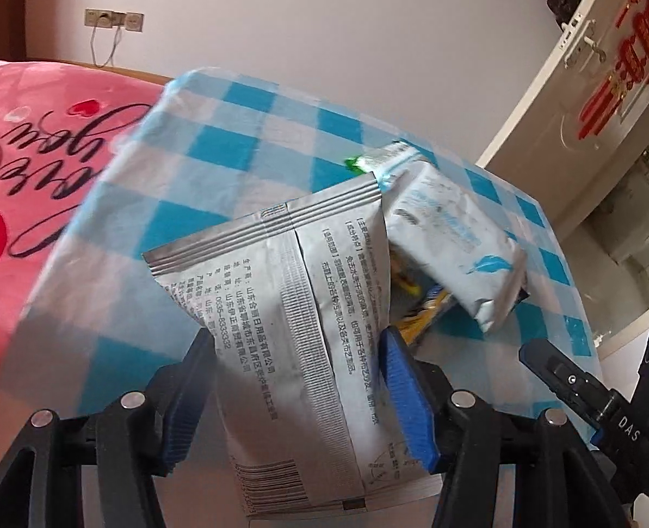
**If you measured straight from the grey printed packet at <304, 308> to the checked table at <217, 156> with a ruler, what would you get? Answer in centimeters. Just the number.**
21.0

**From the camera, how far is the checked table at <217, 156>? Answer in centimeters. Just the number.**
27.1

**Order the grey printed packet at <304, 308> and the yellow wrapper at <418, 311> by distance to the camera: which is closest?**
grey printed packet

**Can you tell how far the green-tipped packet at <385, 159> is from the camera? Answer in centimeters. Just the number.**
32.1

